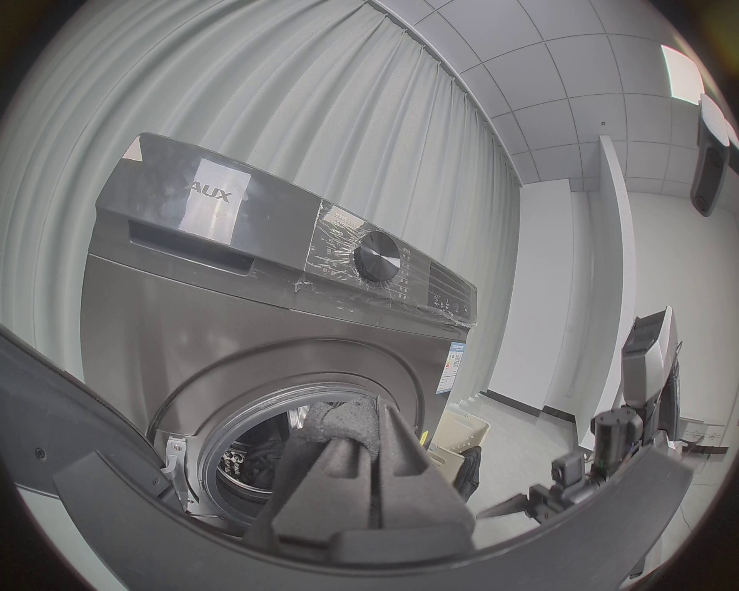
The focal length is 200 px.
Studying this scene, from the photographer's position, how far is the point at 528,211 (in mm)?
2117

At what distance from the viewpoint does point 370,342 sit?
0.832 ft

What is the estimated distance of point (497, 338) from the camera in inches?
78.21

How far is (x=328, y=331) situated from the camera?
218 mm

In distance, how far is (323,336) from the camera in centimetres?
21.7

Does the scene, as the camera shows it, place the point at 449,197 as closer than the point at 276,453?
No

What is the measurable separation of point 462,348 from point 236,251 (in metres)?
0.43

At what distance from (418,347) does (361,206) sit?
715 mm

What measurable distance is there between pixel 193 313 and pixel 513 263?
2711mm

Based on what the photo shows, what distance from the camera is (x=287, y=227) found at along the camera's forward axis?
0.582 feet

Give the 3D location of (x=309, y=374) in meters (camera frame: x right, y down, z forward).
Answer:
(-0.072, 0.096, 0.224)

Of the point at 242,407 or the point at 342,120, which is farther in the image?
the point at 342,120

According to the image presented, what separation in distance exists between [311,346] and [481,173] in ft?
6.56

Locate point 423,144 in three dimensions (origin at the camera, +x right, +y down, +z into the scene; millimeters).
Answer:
(338, -939, 1035)

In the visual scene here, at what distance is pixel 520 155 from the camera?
180.1 cm

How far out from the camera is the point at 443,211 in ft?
3.83

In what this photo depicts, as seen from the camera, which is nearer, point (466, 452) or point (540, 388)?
point (466, 452)

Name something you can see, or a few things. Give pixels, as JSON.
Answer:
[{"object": "cloth", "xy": [346, 420]}]
